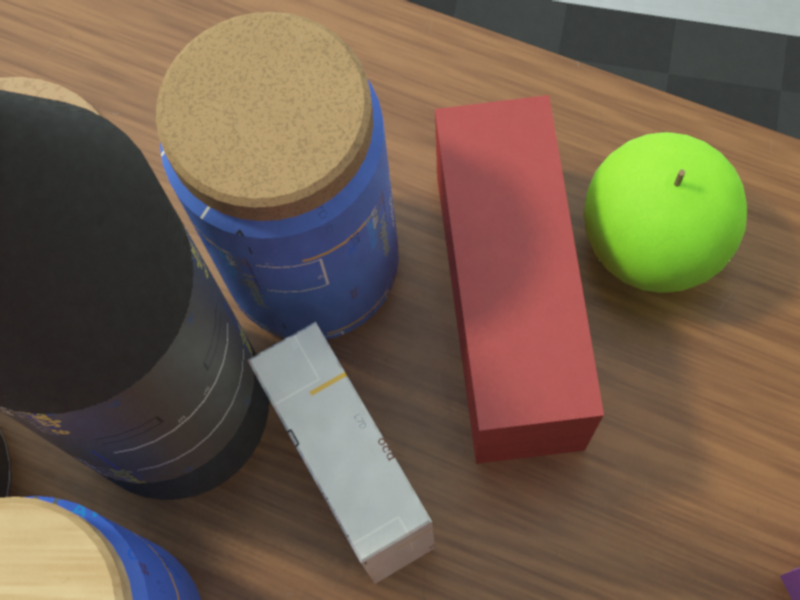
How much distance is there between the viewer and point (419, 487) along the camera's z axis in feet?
1.547

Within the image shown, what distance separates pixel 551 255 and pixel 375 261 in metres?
0.063

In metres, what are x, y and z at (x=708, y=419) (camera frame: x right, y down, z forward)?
(0.119, 0.046, 0.475)

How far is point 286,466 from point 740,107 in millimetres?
241

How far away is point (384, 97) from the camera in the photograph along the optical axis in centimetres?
52.3

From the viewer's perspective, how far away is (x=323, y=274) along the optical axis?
417 millimetres

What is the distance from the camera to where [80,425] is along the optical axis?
34.6 centimetres

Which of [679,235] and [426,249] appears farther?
[426,249]

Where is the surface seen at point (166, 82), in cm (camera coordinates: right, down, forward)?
(-7.1, -6.6, 37.2)

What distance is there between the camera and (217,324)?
0.377 meters

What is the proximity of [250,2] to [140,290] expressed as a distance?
27.2 cm

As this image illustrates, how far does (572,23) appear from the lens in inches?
21.02

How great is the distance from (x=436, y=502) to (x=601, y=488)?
0.207 ft

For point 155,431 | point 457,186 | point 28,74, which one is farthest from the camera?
point 28,74

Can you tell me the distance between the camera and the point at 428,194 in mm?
509

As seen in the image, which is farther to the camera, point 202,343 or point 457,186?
point 457,186

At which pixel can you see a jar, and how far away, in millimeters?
(283, 170), 362 millimeters

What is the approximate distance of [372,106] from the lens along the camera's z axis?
0.386 meters
